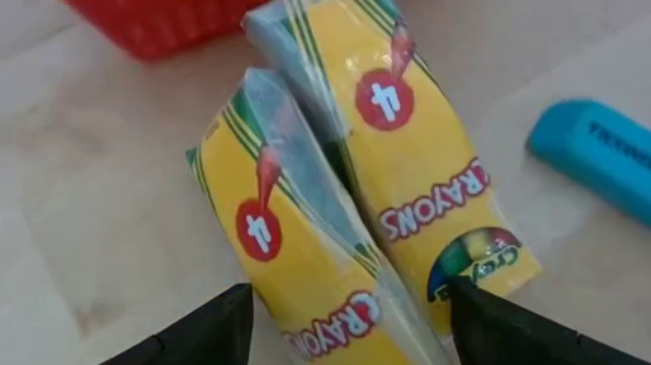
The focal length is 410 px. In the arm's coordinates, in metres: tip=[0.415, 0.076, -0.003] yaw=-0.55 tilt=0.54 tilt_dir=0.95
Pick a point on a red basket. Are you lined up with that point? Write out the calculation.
Red basket: pixel (156, 23)
Going straight down, the gripper lands at: (348, 296)
Offset right in the picture ≈ -0.052 m
Offset up in the picture ≈ 0.072 m
Picture right, in the arm's axes = (cos(yaw), sin(yaw)) = (cos(-0.55), sin(-0.55)) = (0.853, -0.523)
Picture up, in the arm's axes = (-sin(yaw), cos(yaw)) = (0.523, 0.853)
Move = offset right * picture right + offset up * picture up = -0.052 * (0.853, -0.523) + 0.072 * (0.523, 0.853) = (-0.007, 0.089) m
New position = tip + move = (0.415, 0.076) + (-0.007, 0.089) = (0.408, 0.165) m
Distance to move = sqrt((-0.007)^2 + 0.089^2) = 0.089 m
Lined up (within 0.02 m)? 0.089 >= 0.02, so no
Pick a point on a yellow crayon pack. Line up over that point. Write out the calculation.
Yellow crayon pack: pixel (330, 36)
Going straight down, the gripper lands at: (348, 296)
Offset right in the picture ≈ -0.007 m
Offset up in the picture ≈ 0.057 m
Picture right, in the arm's axes = (cos(yaw), sin(yaw)) = (cos(-0.55), sin(-0.55)) = (0.853, -0.523)
Picture up, in the arm's axes = (-sin(yaw), cos(yaw)) = (0.523, 0.853)
Move = offset right * picture right + offset up * picture up = -0.007 * (0.853, -0.523) + 0.057 * (0.523, 0.853) = (0.024, 0.052) m
New position = tip + move = (0.415, 0.076) + (0.024, 0.052) = (0.439, 0.128) m
Distance to move = sqrt(0.024^2 + 0.052^2) = 0.057 m
Lined up before moving (within 0.02 m)? 0.057 >= 0.02, so no
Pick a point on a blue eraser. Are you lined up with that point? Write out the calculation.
Blue eraser: pixel (650, 176)
Going straight down, the gripper lands at: (348, 296)
Offset right in the picture ≈ 0.079 m
Offset up in the picture ≈ 0.031 m
Picture right, in the arm's axes = (cos(yaw), sin(yaw)) = (cos(-0.55), sin(-0.55)) = (0.853, -0.523)
Picture up, in the arm's axes = (-sin(yaw), cos(yaw)) = (0.523, 0.853)
Move = offset right * picture right + offset up * picture up = 0.079 * (0.853, -0.523) + 0.031 * (0.523, 0.853) = (0.084, -0.015) m
New position = tip + move = (0.415, 0.076) + (0.084, -0.015) = (0.499, 0.061) m
Distance to move = sqrt(0.084^2 + (-0.015)^2) = 0.085 m
Lined up (within 0.02 m)? 0.085 >= 0.02, so no
